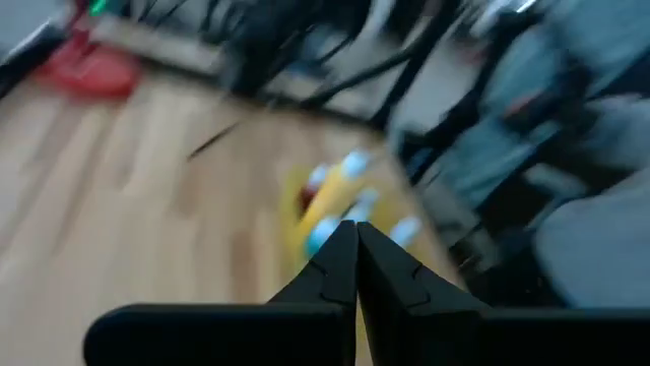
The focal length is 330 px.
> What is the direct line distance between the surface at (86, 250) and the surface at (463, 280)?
57.9 cm
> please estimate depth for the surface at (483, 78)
87.5 cm
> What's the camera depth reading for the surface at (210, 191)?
50.9 cm
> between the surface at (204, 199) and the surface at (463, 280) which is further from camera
The surface at (463, 280)
